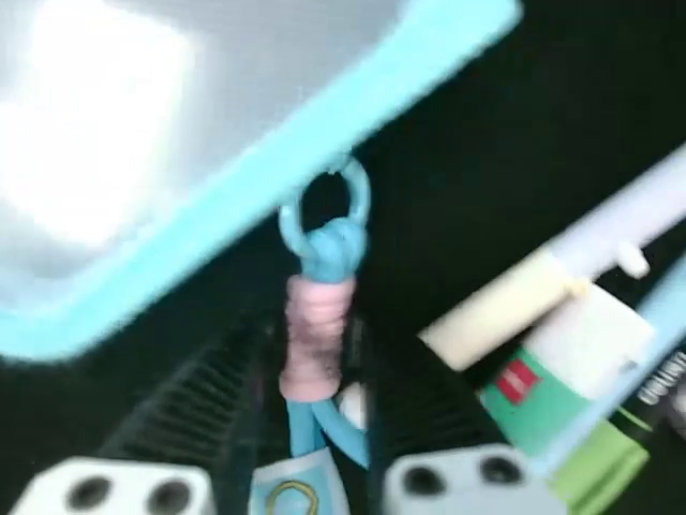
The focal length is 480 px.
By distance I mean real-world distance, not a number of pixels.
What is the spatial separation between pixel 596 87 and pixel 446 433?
9.0cm

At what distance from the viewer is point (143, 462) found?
82 millimetres

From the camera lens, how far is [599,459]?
0.128m

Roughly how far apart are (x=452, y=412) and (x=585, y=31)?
0.304 feet

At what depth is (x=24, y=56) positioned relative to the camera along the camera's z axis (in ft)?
0.368

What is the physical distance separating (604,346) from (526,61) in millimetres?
69

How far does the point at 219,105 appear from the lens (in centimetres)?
11.6

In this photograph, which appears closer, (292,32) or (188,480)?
(188,480)

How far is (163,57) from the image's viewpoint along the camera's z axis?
0.374 feet

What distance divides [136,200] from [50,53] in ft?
0.125

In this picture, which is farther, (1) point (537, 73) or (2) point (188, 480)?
(1) point (537, 73)

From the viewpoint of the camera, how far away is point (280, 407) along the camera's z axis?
5.37 inches

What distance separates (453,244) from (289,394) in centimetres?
5.9

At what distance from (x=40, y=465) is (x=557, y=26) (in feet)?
0.608

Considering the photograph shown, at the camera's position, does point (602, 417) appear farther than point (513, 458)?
Yes

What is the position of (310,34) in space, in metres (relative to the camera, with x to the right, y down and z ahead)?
(-0.010, -0.052, 0.113)

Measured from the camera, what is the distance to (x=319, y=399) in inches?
5.09

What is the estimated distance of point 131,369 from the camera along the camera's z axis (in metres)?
0.136

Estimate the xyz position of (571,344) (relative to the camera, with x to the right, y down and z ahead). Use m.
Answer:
(0.051, 0.020, 0.113)

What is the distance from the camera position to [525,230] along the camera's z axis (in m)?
0.127

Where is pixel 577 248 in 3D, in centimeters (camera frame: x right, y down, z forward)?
(5.3, -0.2, 11.4)
